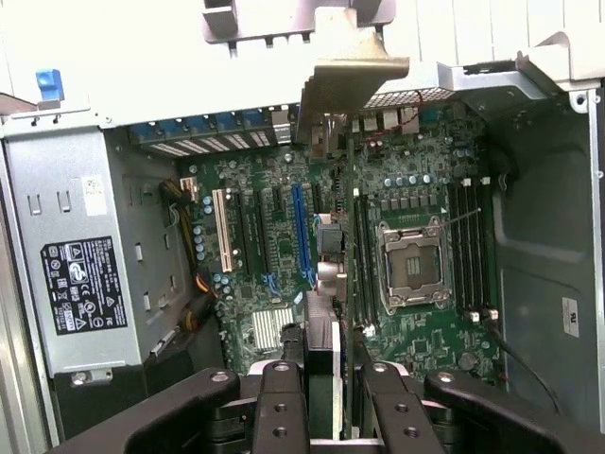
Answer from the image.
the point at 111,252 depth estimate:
25 cm
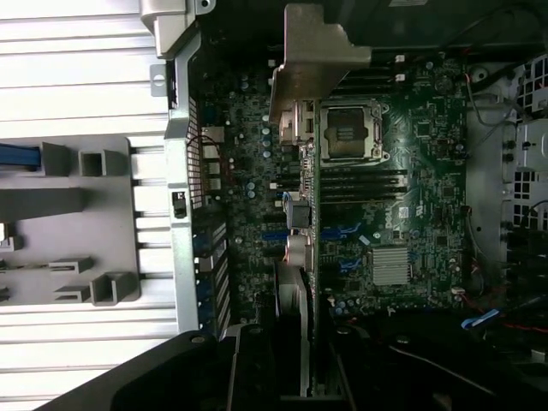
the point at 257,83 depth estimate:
39 cm
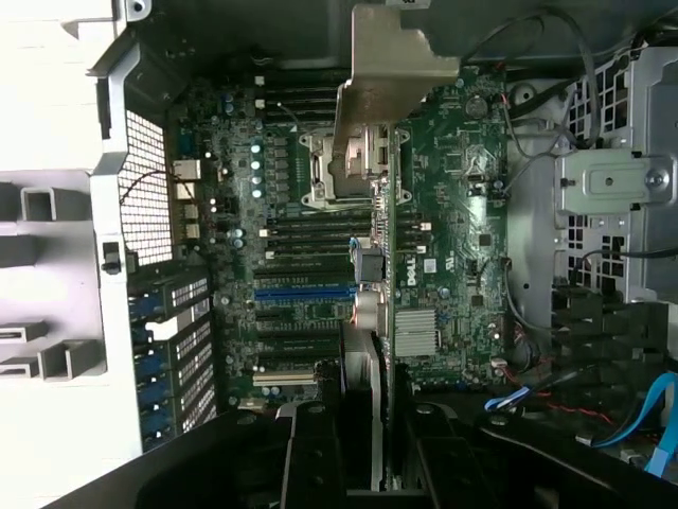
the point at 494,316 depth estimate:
40 cm
